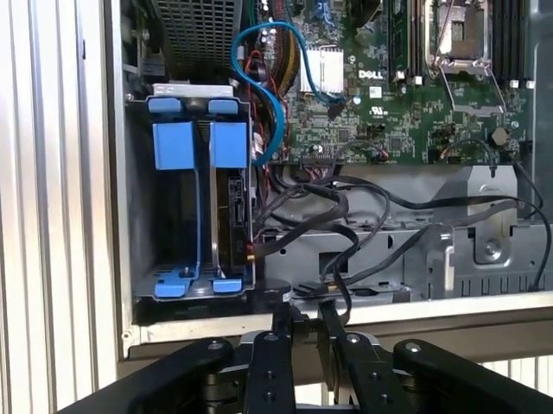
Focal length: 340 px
1. Is the spot at pixel x=494, y=278 less than 50 cm from the camera? (yes/no)
Yes
2. Is the spot at pixel x=390, y=161 less than 24 cm from the camera? (yes/no)
No
3. Is the spot at pixel x=514, y=154 less than 60 cm from the camera? (yes/no)
Yes
4. Is the spot at pixel x=296, y=161 less than 10 cm from the camera? (yes/no)
No
5. Is the spot at pixel x=31, y=194 less than 20 cm from the camera? (yes/no)
No
6. Is the spot at pixel x=403, y=284 less than 60 cm from the camera? (yes/no)
Yes
7. In this picture, how far from the camera is the spot at pixel x=155, y=91?
19.0 cm
